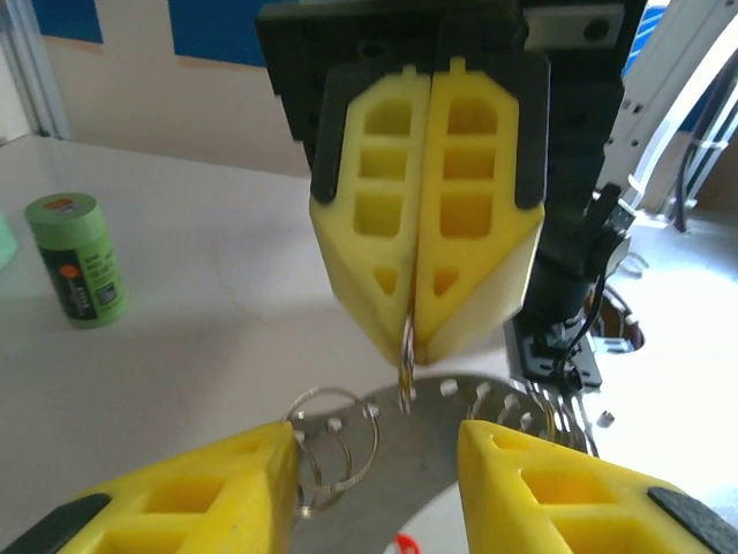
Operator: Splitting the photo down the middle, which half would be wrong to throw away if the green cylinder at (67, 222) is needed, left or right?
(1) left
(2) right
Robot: 1
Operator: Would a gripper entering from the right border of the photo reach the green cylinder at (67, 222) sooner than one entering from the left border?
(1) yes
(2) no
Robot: 2
